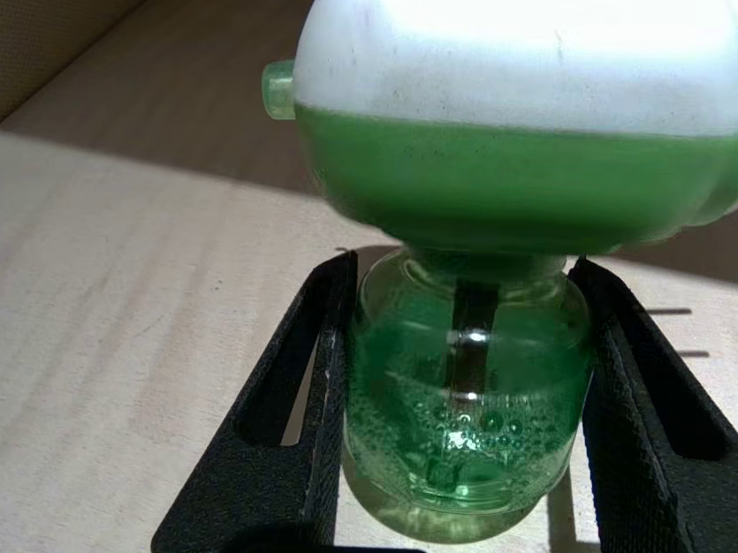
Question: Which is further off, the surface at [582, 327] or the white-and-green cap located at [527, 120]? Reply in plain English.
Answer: Seen from the camera, of the surface at [582, 327] and the white-and-green cap located at [527, 120] the further one is the surface at [582, 327].

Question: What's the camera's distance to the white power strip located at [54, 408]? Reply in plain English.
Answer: I can't spot any white power strip.

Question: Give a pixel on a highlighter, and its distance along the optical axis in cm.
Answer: I can't see the highlighter here.

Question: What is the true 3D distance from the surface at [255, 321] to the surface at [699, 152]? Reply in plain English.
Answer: Between the surface at [255, 321] and the surface at [699, 152], the distance is 10cm.

